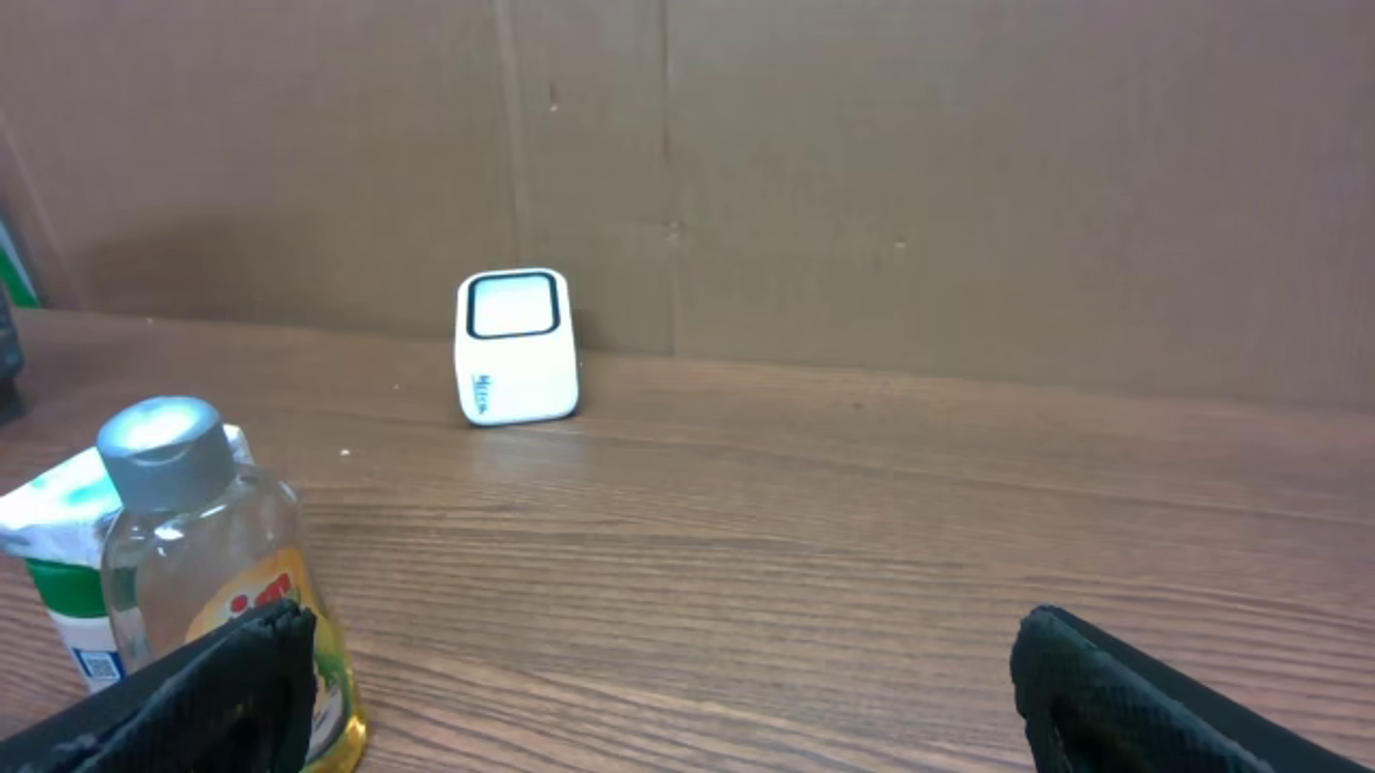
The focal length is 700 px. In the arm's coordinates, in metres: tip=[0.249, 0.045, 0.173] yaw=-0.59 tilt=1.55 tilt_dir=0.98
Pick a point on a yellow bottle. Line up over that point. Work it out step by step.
Yellow bottle: pixel (203, 559)
Going straight down, the gripper lands: below the picture
Error right in the picture: about -0.151 m
Error up in the picture: about 0.099 m
Picture right, in the arm's axes = (cos(yaw), sin(yaw)) = (cos(-0.59), sin(-0.59)) = (0.831, -0.556)
Picture up, in the arm's axes = (-sin(yaw), cos(yaw)) = (0.556, 0.831)
Move = error right * picture right + error up * picture up = -0.151 * (0.831, -0.556) + 0.099 * (0.556, 0.831) = (-0.070, 0.166) m
New position = tip + move = (0.249, 0.045) + (-0.070, 0.166) = (0.179, 0.211) m
Distance to move = sqrt((-0.070)^2 + 0.166^2) = 0.180 m
Lined up already (within 0.02 m)? 0.180 >= 0.02, so no
